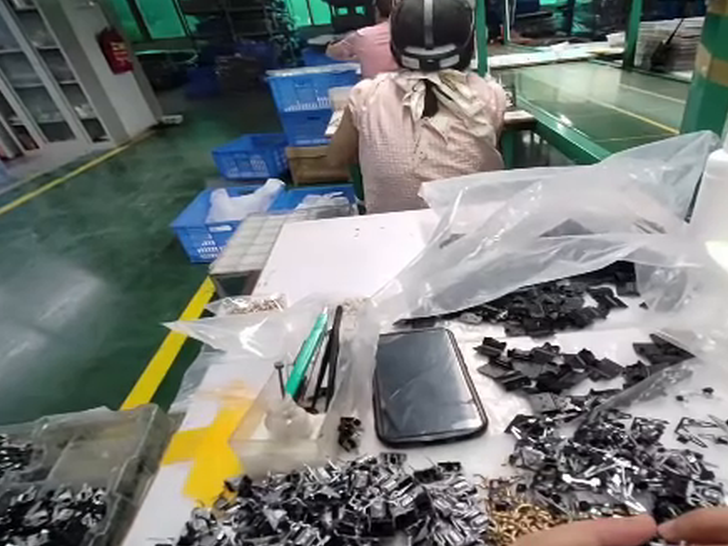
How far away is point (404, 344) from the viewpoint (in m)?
0.530

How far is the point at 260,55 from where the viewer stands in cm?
726.3

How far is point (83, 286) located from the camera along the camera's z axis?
252.6 cm

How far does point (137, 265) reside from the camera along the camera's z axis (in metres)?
2.528

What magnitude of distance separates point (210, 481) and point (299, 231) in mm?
552

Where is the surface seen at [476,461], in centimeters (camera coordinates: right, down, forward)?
(7.8, 17.0, 34.3)

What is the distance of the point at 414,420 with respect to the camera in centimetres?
48.2

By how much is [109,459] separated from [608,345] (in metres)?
0.556

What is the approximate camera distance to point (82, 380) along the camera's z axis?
1838mm

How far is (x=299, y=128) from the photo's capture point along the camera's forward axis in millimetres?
3148

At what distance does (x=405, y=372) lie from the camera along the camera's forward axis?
1.693 ft

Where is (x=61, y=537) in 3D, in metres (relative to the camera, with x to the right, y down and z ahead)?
(-0.264, 0.309, 0.475)

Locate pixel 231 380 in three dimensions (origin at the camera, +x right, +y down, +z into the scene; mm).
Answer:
(-118, 130, 488)

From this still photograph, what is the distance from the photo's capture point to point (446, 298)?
1.372 feet
